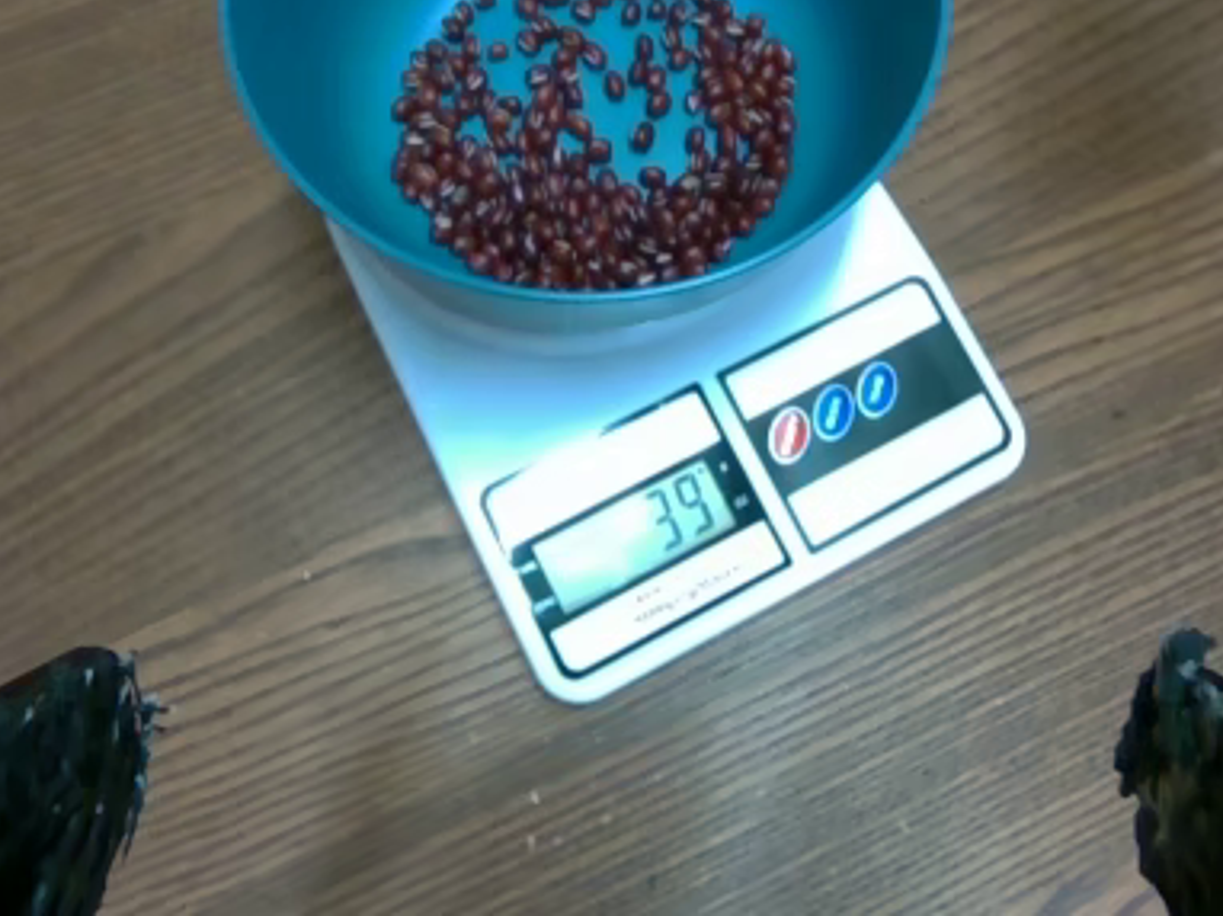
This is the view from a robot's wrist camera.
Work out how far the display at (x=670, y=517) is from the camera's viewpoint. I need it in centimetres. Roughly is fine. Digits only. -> 28
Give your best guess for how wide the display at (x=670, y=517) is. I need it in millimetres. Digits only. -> 21
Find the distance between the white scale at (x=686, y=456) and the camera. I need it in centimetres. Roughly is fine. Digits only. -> 29
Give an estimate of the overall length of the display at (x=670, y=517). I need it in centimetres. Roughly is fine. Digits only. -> 5
